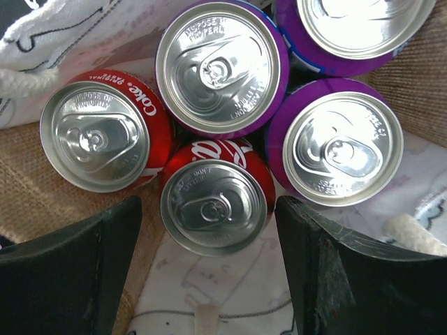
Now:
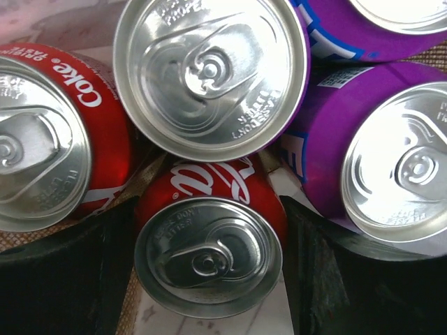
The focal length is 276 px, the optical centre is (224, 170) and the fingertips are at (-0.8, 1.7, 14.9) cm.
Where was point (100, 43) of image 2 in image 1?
[147, 55]
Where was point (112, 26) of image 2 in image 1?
[157, 43]
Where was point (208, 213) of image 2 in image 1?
[216, 172]
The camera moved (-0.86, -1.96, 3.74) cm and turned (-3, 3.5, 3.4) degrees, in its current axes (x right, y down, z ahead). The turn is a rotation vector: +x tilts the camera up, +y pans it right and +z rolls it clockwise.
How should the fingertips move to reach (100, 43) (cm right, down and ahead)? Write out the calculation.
Same point in image 1: (147, 55)
Lens distortion: too large to triangulate
Estimated depth ≈ 17.0 cm
Right of the camera = (x - centre x) · depth / focal length = (100 - 224) · 17.0 / 276 = -7.6 cm
Down from the camera = (y - centre y) · depth / focal length = (43 - 170) · 17.0 / 276 = -7.8 cm
From the fingertips = (right, down, depth) - fingertips = (-7.6, -7.8, 17.0) - (-0.8, 1.7, 14.9) = (-6.8, -9.5, 2.1) cm
If I closed now, would that point be between the fingertips? no
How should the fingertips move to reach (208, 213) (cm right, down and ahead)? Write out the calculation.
Same point in image 1: (216, 172)
Lens distortion: small
Corrected for the turn = (216, 172) rotated by (3, -3.5, -3.4) degrees = (199, 159)
Parallax in y = 159 - 213 = -54 px
Pixels from centre = 159 - 170 = -11 px
Depth = (focal length · move down - pixels from centre · move ahead) / parallax = (276 · (-1.96) - (-11) · 3.74) / (-54) = (-540.96 - (-41.14)) / (-54) = -499.82 / (-54) = 9.3 cm
Right of the camera = (x - centre x) · depth / focal length = (208 - 224) · 9.3 / 276 = -0.5 cm
Down from the camera = (y - centre y) · depth / focal length = (213 - 170) · 9.3 / 276 = 1.4 cm
From the fingertips = (right, down, depth) - fingertips = (-0.5, 1.4, 9.3) - (-0.8, 1.7, 14.9) = (0.3, -0.3, -5.6) cm
If I closed now, would that point be between the fingertips? no
